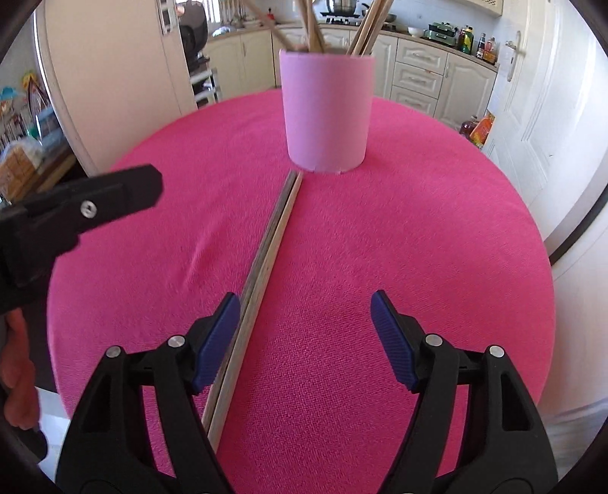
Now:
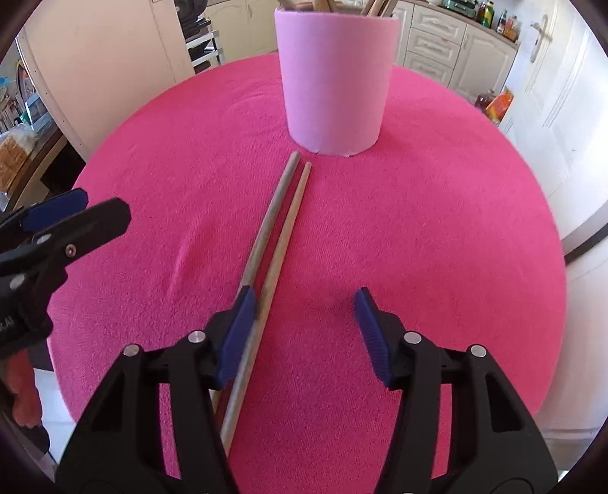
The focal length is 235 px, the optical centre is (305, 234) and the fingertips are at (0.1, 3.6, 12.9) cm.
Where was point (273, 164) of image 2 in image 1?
[276, 180]
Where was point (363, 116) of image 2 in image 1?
[350, 139]
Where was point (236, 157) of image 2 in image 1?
[244, 174]
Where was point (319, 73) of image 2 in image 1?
[314, 105]
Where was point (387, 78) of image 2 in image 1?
[369, 108]
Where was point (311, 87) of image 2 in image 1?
[307, 117]
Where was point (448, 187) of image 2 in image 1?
[427, 193]
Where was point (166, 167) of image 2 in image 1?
[180, 183]
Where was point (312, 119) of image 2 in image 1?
[308, 144]
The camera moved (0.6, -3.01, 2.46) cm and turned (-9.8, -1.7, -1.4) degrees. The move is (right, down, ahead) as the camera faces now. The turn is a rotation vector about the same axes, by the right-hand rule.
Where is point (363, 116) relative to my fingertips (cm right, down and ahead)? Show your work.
Same point in image 1: (350, 139)
Lens distortion: too large to triangulate
Depth by eye ≈ 13.8 cm
Right of the camera ≈ 3.8 cm
Down from the camera ≈ -7.8 cm
From the fingertips = (right, down, depth) - fingertips = (3.8, -7.8, 13.8) - (0.1, 3.6, 12.9) = (3.7, -11.4, 0.9) cm
Between the fingers? no
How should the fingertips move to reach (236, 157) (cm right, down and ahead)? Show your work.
Same point in image 1: (244, 174)
Lens distortion: too large to triangulate
Depth by eye ≈ 17.6 cm
Right of the camera ≈ -5.6 cm
Down from the camera ≈ -6.2 cm
From the fingertips = (right, down, depth) - fingertips = (-5.6, -6.2, 17.6) - (0.1, 3.6, 12.9) = (-5.7, -9.8, 4.7) cm
Between the fingers? no
